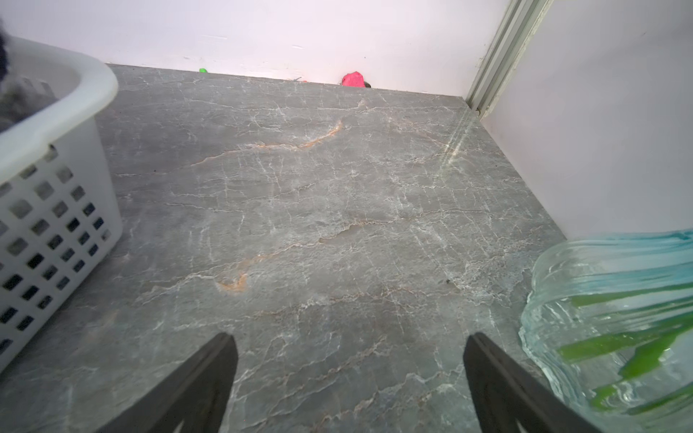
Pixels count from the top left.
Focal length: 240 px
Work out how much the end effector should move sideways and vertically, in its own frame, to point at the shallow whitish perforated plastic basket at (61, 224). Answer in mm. left 151mm, then up 28mm
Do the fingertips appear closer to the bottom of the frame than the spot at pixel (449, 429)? no
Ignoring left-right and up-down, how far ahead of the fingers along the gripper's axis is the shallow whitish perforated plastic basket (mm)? 46mm
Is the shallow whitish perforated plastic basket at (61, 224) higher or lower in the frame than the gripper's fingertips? higher
